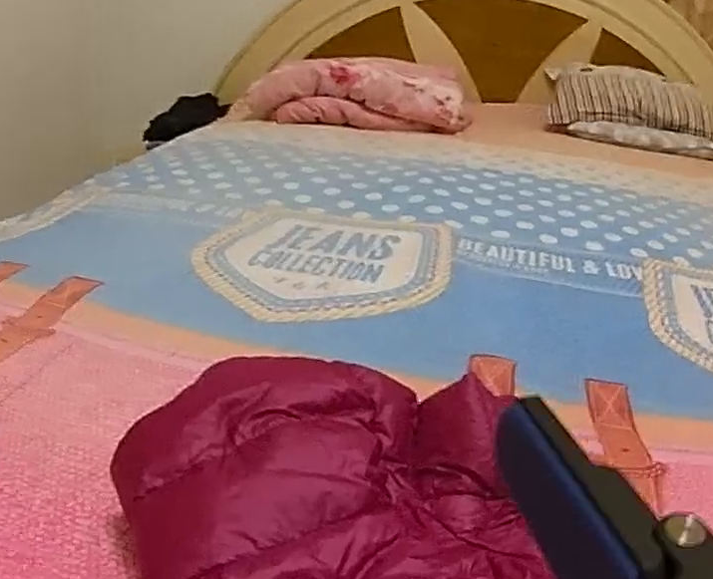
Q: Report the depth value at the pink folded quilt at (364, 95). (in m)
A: The camera is 1.413 meters from the pink folded quilt at (364, 95).
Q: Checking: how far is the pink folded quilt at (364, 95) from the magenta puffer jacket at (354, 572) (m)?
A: Just about 1.287 meters.
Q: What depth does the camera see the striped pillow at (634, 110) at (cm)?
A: Somewhere near 152.9 centimeters.
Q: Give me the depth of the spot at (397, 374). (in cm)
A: 55.0 centimeters from the camera.
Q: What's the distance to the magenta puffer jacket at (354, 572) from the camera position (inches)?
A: Approximately 10.8 inches.
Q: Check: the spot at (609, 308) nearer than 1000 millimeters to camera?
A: Yes.
